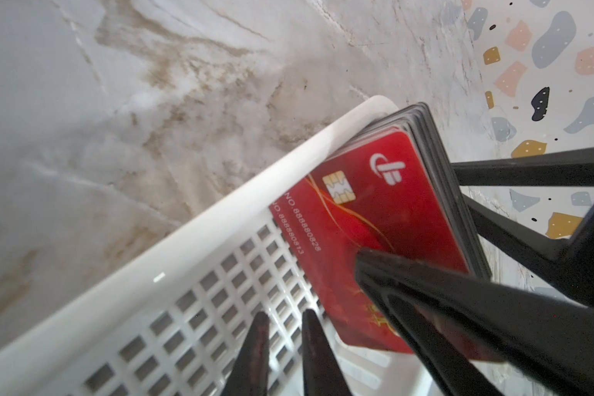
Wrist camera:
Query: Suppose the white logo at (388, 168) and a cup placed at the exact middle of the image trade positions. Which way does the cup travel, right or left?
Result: Right.
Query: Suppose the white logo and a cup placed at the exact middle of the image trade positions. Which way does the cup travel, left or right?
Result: Right.
